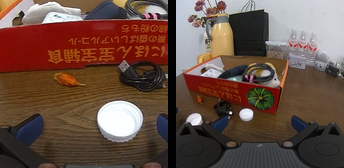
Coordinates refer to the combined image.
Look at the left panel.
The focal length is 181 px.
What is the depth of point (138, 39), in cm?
21.9
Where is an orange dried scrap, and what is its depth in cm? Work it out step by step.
Location: (66, 79)
Edges: (54, 74), (78, 86)
Span in pixels = sqrt((78 - 54)^2 + (86 - 74)^2) = 27 px
Actual span: about 3.4 cm
Distance from the camera = focal length * actual span / span in pixels = 181 * 3.4 / 27 = 22.8 cm
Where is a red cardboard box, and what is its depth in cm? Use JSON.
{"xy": [101, 51], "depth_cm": 22.7}
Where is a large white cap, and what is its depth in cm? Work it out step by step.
Location: (119, 121)
Edges: (96, 121), (143, 121)
Span in pixels = 143 - 96 = 47 px
Actual span: about 4.2 cm
Distance from the camera = focal length * actual span / span in pixels = 181 * 4.2 / 47 = 16.2 cm
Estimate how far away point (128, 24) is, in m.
0.20
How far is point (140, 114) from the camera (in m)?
0.16
